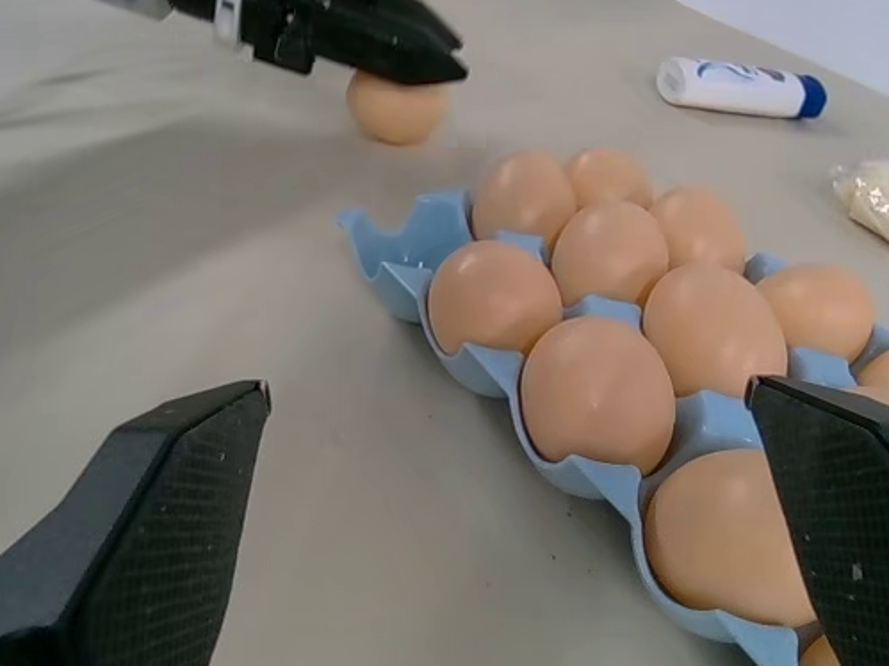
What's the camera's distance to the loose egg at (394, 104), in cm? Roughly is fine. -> 36 centimetres
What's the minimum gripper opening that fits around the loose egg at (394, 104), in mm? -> 30 millimetres
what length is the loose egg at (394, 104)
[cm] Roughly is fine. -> 5 centimetres
